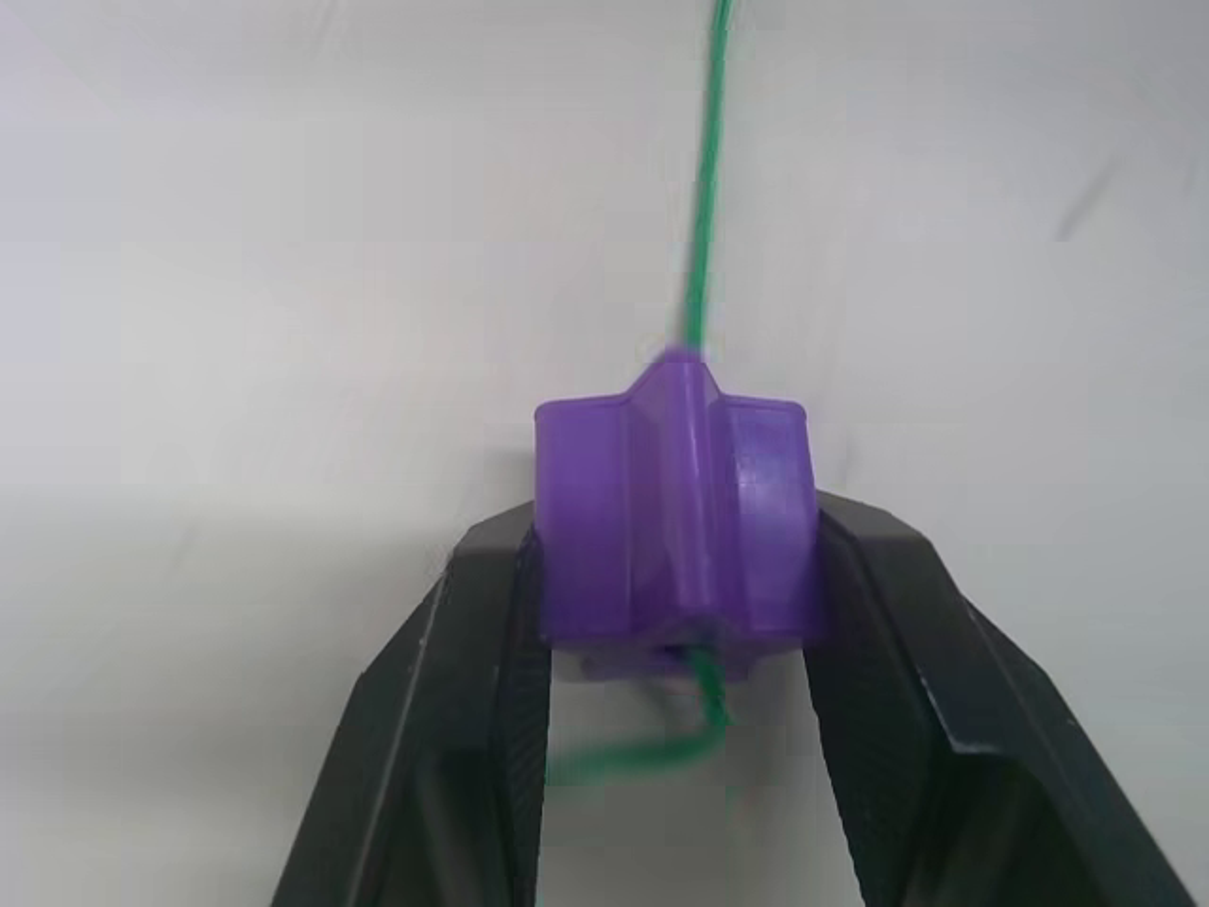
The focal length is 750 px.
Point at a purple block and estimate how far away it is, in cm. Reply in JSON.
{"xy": [677, 509], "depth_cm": 7.5}
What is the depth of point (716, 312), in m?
0.113
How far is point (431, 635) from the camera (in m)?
0.067
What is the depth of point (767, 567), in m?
0.078
